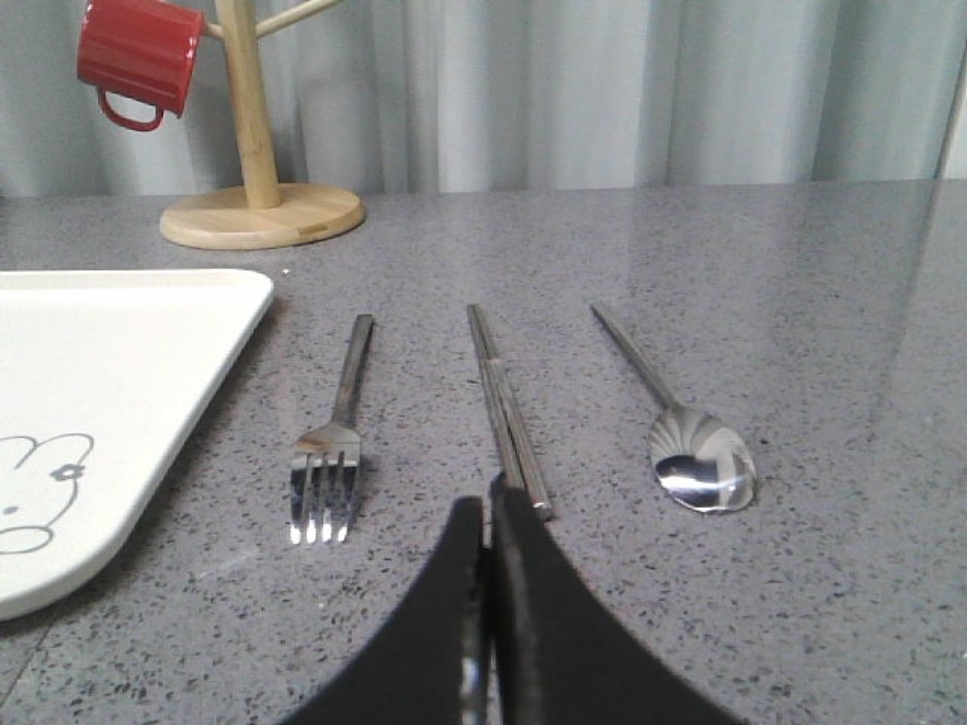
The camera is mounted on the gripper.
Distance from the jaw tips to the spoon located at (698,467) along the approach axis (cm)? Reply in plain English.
Projected onto the approach axis, the distance from the fingertips to the spoon located at (698,467) comes to 13.5 cm.
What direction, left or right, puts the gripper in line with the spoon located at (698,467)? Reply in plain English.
To grasp the spoon located at (698,467), the jaws have to slide right.
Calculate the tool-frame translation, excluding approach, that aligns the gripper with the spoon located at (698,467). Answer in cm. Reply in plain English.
To center the spoon located at (698,467) on the tool axis, the gripper moves 7.4 cm right and 6.3 cm down.
